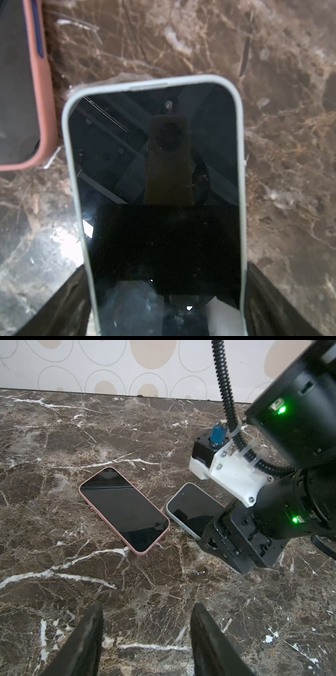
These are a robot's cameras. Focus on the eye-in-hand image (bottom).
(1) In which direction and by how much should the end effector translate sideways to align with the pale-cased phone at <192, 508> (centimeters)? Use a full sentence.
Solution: Compared with the fingertips, the pale-cased phone at <192, 508> sits off to the side by 8 cm right.
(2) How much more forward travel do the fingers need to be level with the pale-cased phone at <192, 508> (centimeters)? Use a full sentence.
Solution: Only counting the approach direction, the pale-cased phone at <192, 508> is forward of the fingertip plane by 22 cm.
